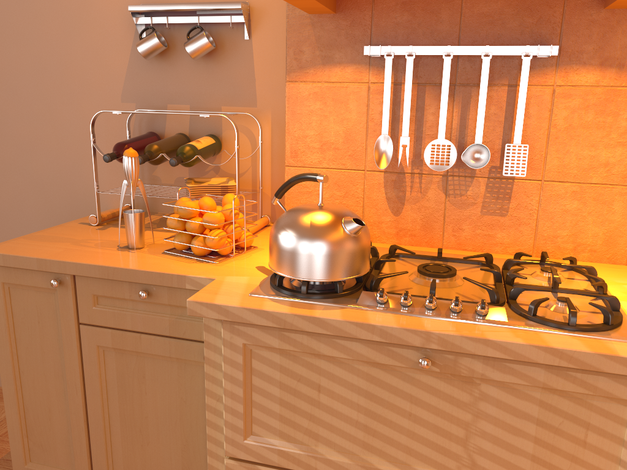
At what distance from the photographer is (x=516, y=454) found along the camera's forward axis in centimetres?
109

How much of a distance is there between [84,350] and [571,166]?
1.44 m

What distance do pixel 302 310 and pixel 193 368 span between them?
0.47 meters

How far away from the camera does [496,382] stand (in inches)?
42.0

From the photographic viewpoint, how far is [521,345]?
101 cm

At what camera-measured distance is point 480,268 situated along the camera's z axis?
1306 millimetres

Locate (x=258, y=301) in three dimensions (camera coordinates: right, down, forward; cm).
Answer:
(-12, 14, 118)

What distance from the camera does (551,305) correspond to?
3.81 feet

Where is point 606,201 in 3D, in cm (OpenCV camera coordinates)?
(80, -9, 148)

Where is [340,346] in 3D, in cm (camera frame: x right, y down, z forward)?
(6, 23, 113)

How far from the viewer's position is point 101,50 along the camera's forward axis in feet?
6.39

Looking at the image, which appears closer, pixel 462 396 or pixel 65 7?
pixel 462 396

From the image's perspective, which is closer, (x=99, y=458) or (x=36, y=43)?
(x=99, y=458)

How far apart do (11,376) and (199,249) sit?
0.71m

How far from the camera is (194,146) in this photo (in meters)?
1.72

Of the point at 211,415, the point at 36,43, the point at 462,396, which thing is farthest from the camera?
the point at 36,43

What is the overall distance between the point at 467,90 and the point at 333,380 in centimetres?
88

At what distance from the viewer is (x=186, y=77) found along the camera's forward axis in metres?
1.89

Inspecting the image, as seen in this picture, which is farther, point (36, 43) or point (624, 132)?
point (36, 43)

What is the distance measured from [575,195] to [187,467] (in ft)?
4.35

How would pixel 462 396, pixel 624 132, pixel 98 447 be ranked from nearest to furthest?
1. pixel 462 396
2. pixel 624 132
3. pixel 98 447

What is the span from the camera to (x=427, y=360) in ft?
3.50

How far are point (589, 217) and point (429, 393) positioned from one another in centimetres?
75
